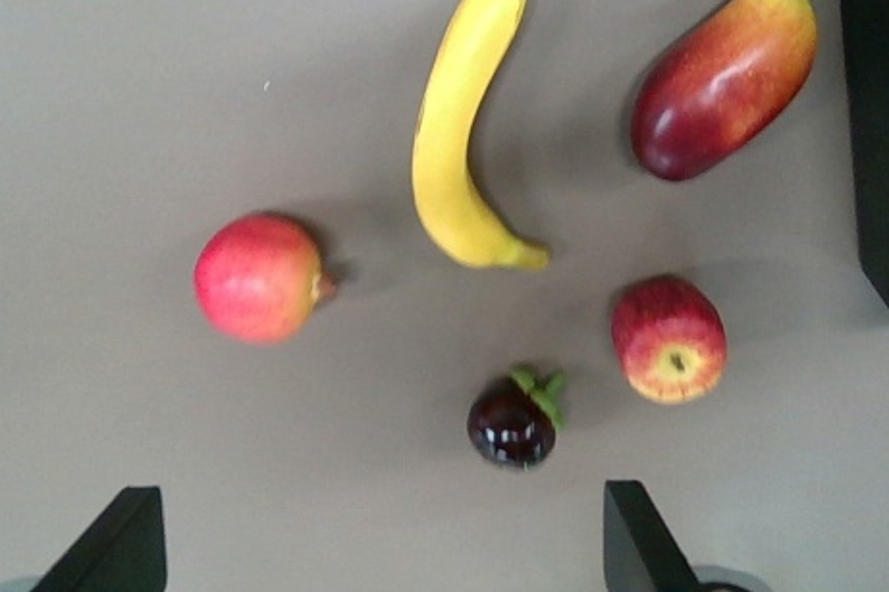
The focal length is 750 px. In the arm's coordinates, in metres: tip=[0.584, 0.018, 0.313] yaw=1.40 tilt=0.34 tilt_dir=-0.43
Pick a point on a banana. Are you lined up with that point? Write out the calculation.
Banana: at (461, 126)
Spot straight below the gripper: (461, 123)
Gap right in the image ≈ 0.000 m
Gap up in the image ≈ -0.001 m
Image right, in the arm's axes = (cos(yaw), sin(yaw)) = (cos(1.40), sin(1.40)) = (0.170, 0.985)
Image up, in the arm's axes = (-sin(yaw), cos(yaw)) = (-0.985, 0.170)
Move = gap right × image right + gap up × image up = 0.000 × (0.170, 0.985) + (-0.001) × (-0.985, 0.170) = (0.001, 0.000) m
Target = tip + move = (0.584, 0.018) + (0.001, 0.000) = (0.585, 0.018) m
Length of the move = √(0.001² + 0.000²) = 0.001 m
Lined up (within 0.02 m)? 0.001 < 0.02, so yes
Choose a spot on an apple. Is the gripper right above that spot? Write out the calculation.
Apple: at (668, 338)
Spot straight below the gripper: (461, 123)
Gap right in the image ≈ 0.123 m
Gap up in the image ≈ -0.122 m
Image right, in the arm's axes = (cos(yaw), sin(yaw)) = (cos(1.40), sin(1.40)) = (0.170, 0.985)
Image up, in the arm's axes = (-sin(yaw), cos(yaw)) = (-0.985, 0.170)
Move = gap right × image right + gap up × image up = 0.123 × (0.170, 0.985) + (-0.122) × (-0.985, 0.170) = (0.141, 0.100) m
Target = tip + move = (0.584, 0.018) + (0.141, 0.100) = (0.725, 0.118) m
Length of the move = √(0.141² + 0.100²) = 0.173 m
Lined up (within 0.02 m)? 0.173 ≥ 0.02, so no
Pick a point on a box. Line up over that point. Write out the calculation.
Box: at (884, 134)
Spot straight below the gripper: (461, 123)
Gap right in the image ≈ 0.222 m
Gap up in the image ≈ 0.003 m
Image right, in the arm's axes = (cos(yaw), sin(yaw)) = (cos(1.40), sin(1.40)) = (0.170, 0.985)
Image up, in the arm's axes = (-sin(yaw), cos(yaw)) = (-0.985, 0.170)
Move = gap right × image right + gap up × image up = 0.222 × (0.170, 0.985) + 0.003 × (-0.985, 0.170) = (0.035, 0.219) m
Target = tip + move = (0.584, 0.018) + (0.035, 0.219) = (0.619, 0.237) m
Length of the move = √(0.035² + 0.219²) = 0.222 m
Lined up to begin with (within 0.02 m)? 0.222 ≥ 0.02, so no
